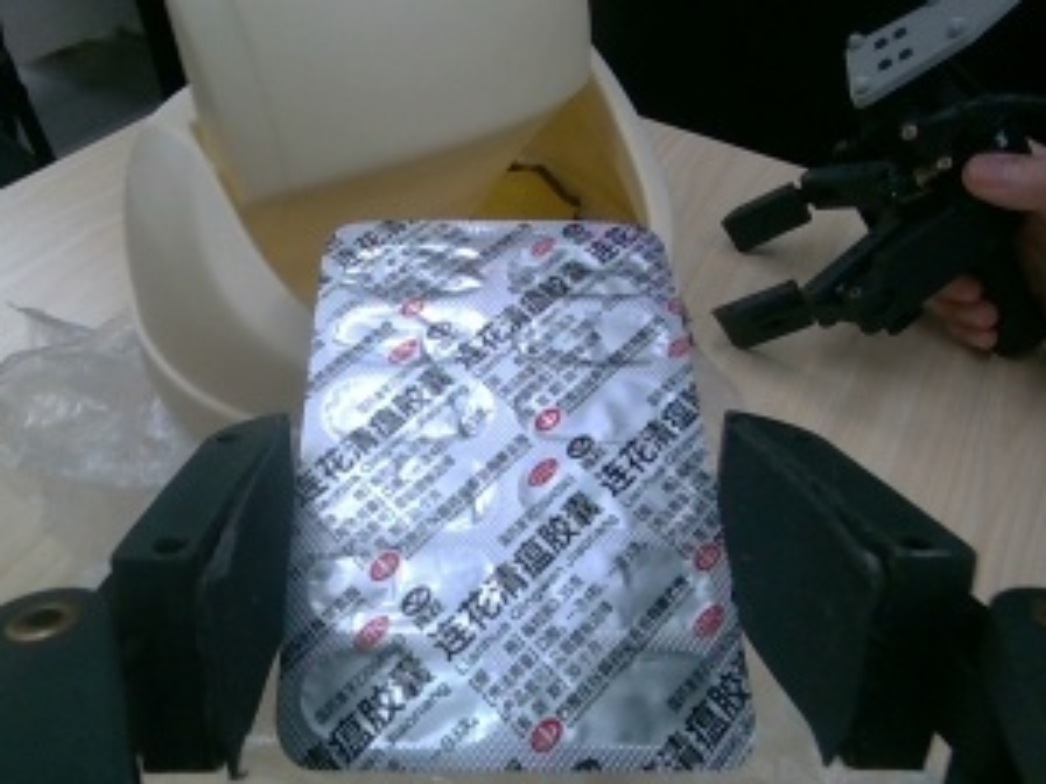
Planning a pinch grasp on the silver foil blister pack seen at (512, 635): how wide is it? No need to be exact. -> about 5 centimeters
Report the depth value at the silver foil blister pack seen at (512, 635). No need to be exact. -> about 9 centimeters
